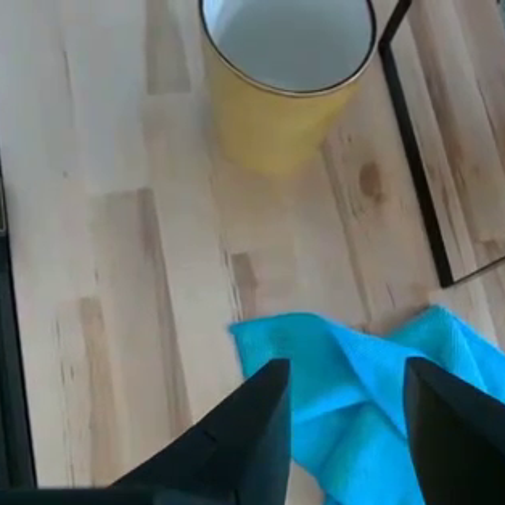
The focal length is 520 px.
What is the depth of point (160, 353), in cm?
34.1
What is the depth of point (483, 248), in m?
0.395
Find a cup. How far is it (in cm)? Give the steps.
Pixel: (288, 50)
Edge pixels: (209, 87), (356, 87)
Span in the image = 356 - 209 = 147 px
True span ~ 8.2 cm
Depth = focal length * true span / span in the image = 520 * 8.2 / 147 = 29.0 cm
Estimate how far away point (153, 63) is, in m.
0.386
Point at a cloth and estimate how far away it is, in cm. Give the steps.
Pixel: (349, 444)
Edge pixels: (323, 489), (454, 316)
Span in the image = sqrt((454 - 323)**2 + (489 - 316)**2) = 217 px
True span ~ 14.3 cm
Depth = focal length * true span / span in the image = 520 * 14.3 / 217 = 34.3 cm
